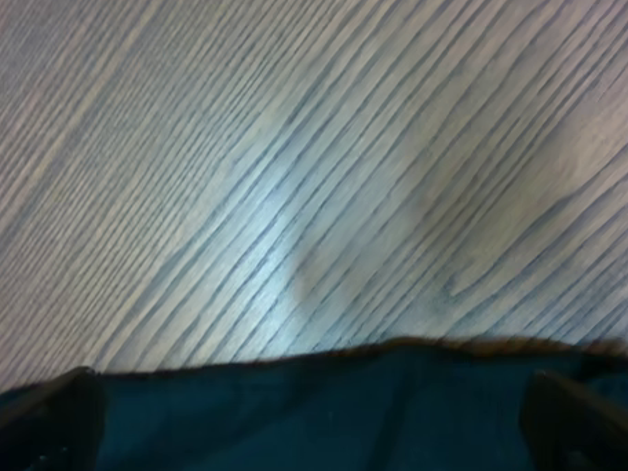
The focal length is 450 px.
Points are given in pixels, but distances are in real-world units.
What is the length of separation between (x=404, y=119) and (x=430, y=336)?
0.11 meters

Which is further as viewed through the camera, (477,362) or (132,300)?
(132,300)

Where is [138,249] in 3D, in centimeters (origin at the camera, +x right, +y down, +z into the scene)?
(-9.5, 0.8, 24.2)

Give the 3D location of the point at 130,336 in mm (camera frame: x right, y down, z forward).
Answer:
(-102, 56, 247)

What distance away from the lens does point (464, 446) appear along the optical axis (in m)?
0.23

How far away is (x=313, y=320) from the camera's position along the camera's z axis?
0.23 metres

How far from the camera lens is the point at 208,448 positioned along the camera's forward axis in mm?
245

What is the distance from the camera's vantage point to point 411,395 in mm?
228

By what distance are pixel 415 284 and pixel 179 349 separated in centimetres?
13.1

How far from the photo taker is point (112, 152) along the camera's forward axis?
0.24m

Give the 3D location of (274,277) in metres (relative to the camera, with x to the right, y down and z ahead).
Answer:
(-0.020, 0.022, 0.234)

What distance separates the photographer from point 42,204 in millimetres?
248

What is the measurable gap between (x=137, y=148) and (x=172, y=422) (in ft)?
0.49

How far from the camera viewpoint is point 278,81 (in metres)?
0.23

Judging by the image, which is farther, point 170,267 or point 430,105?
point 170,267

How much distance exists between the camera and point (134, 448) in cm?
25.1

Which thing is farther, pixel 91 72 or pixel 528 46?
pixel 91 72

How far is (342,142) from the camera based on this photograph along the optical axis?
0.22 metres

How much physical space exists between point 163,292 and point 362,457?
0.14 meters

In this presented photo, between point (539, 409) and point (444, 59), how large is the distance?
17.3 cm

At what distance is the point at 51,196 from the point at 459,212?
21.9 cm
